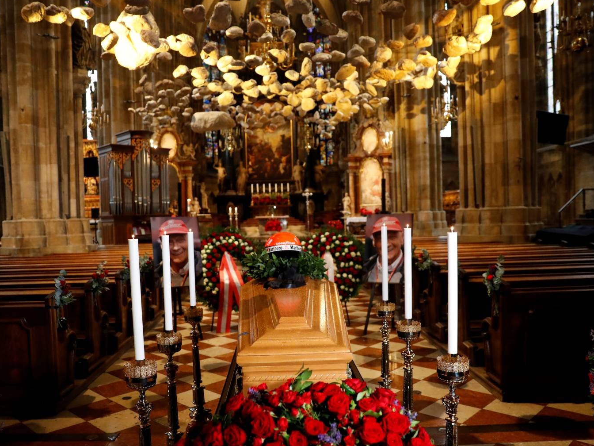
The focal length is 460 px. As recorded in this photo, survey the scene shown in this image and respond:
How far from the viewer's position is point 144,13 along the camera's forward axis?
6.81 m

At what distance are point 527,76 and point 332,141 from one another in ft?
56.3

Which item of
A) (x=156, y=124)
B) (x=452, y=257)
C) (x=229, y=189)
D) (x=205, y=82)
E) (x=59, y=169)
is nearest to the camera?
(x=452, y=257)

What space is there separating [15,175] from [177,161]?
1264cm

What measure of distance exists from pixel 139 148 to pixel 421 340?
9.79 m

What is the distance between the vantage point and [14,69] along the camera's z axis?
7734 mm

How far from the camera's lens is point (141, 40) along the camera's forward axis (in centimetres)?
723

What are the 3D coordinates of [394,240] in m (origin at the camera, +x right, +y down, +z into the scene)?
(1.05, 0.19, 4.96)

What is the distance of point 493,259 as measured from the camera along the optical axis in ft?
17.4

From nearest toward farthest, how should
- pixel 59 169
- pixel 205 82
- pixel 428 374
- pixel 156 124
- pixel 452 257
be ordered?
pixel 452 257
pixel 428 374
pixel 59 169
pixel 205 82
pixel 156 124

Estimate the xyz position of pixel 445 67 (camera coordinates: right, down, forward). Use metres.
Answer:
(2.64, -2.77, 8.25)

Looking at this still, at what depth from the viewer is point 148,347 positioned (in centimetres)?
525

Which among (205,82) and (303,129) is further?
(303,129)

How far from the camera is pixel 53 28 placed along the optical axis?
26.5 feet

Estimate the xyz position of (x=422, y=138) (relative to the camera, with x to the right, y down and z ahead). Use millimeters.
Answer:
(3344, -2258, 12377)

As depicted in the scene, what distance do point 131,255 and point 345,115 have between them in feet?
39.2

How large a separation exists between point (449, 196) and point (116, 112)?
13746 millimetres

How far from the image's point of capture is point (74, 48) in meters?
9.02

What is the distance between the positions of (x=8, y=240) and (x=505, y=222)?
8.62m

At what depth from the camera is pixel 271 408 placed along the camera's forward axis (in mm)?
1192

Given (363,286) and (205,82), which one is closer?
(363,286)

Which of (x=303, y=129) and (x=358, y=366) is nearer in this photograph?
(x=358, y=366)

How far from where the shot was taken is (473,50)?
7.67 meters
